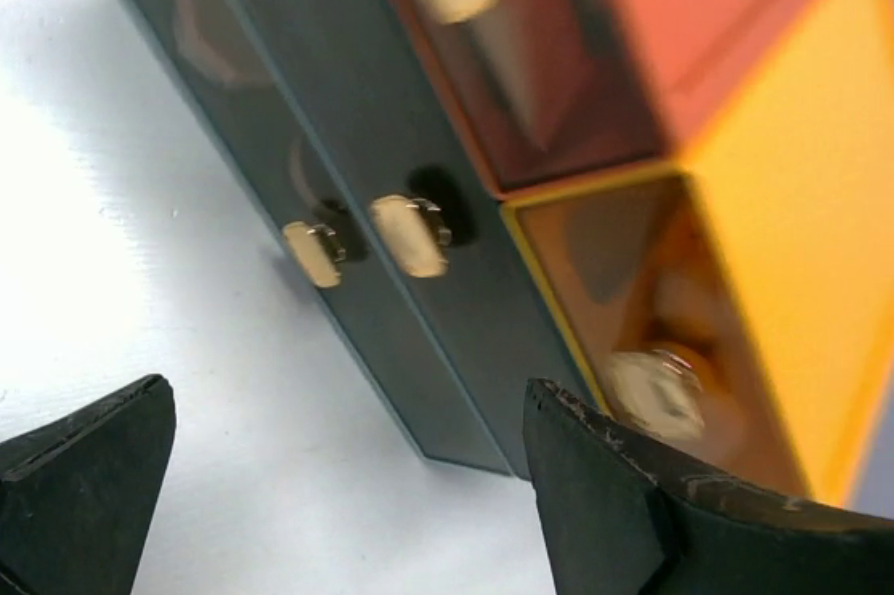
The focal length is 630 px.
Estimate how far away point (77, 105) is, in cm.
29.8
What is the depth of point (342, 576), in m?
0.377
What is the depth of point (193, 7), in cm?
27.8
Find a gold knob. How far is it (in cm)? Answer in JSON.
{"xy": [410, 226], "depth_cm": 25.3}
